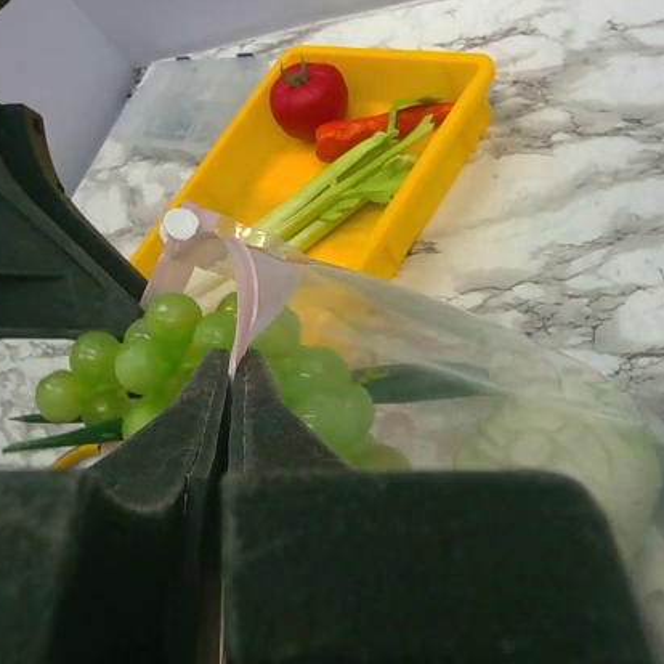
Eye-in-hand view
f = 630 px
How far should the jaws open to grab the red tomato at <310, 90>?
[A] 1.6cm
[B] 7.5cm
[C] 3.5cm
B
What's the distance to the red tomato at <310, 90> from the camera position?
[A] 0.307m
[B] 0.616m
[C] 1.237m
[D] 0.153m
B
